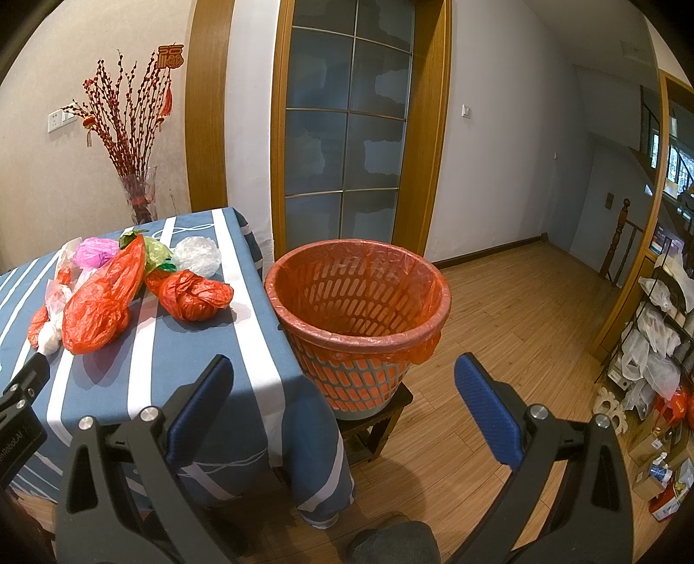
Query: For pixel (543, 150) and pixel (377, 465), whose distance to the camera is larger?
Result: It would be pixel (543, 150).
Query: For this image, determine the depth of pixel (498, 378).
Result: About 112.0 centimetres.
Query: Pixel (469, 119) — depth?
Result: Roughly 141.6 centimetres.
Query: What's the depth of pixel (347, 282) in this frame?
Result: About 54.8 centimetres.
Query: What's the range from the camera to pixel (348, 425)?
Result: The depth is 47.2 centimetres.
